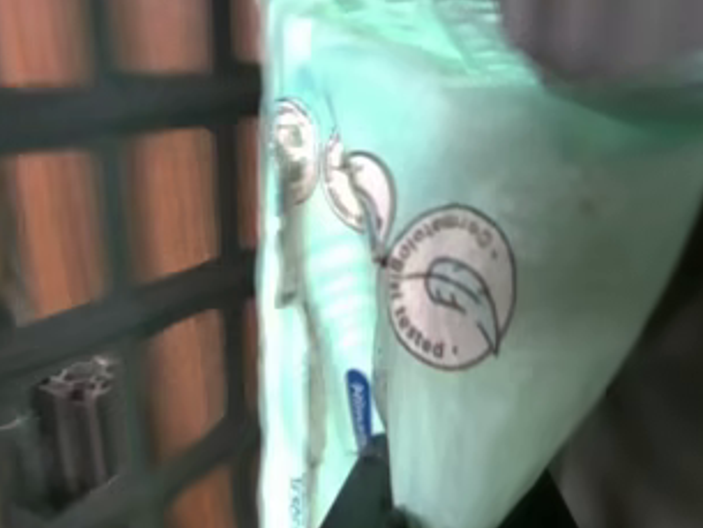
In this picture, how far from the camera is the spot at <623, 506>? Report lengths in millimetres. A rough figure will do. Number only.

145

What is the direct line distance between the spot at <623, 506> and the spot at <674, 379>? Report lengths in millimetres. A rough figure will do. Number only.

30

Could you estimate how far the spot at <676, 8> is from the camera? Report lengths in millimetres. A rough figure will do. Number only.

114

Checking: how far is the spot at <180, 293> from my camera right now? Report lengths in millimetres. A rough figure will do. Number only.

141

